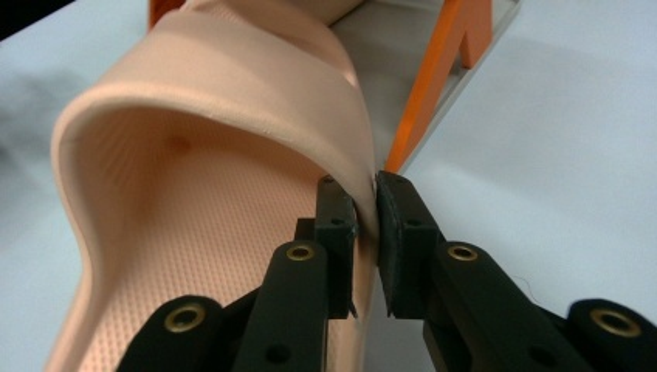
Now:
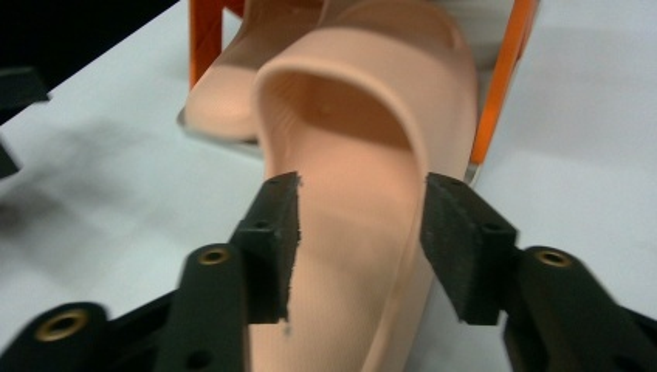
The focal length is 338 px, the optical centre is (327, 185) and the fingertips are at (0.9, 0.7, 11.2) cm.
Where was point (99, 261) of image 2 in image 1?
[30, 212]
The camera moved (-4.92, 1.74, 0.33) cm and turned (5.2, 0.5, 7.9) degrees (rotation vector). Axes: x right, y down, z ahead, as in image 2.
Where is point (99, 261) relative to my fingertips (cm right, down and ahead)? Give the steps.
Match in image 1: (30, 212)
Lens distortion: small
Without the rotation = (30, 212) rotated by (-5.2, -0.5, -7.9) degrees = (28, 285)
Disparity in x = 28 - 99 = -71 px
Pixels from centre = 28 - 327 = -299 px
Depth = (focal length · move right - pixels from centre · move ahead) / disparity = (338 · (-4.92) - (-299) · 0.33) / (-71) = (-1662.96 - (-98.67)) / (-71) = -1564.29 / (-71) = 22.0 cm
Right of the camera ≈ -15.0 cm
Down from the camera ≈ 5.0 cm
From the fingertips = (right, down, depth) - fingertips = (-15.0, 5.0, 22.0) - (0.9, 0.7, 11.2) = (-15.9, 4.3, 10.8) cm
Is that point where the fingertips would close? no
